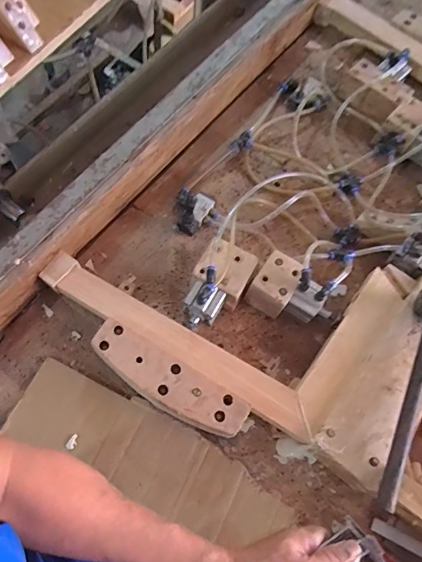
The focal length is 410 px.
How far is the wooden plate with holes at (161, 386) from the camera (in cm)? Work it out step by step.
Edges: (93, 338), (241, 429)
True size: about 25.3 cm
Apparent size = sqrt((241 - 93)^2 + (429 - 338)^2) = 174 px
Distance = focal length * true size / apparent size = 410 * 25.3 / 174 = 59.6 cm
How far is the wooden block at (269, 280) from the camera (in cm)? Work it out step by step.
Edges: (290, 257), (258, 311)
True size: about 10.3 cm
Apparent size = sqrt((290 - 258)^2 + (311 - 257)^2) = 63 px
Distance = focal length * true size / apparent size = 410 * 10.3 / 63 = 67.0 cm
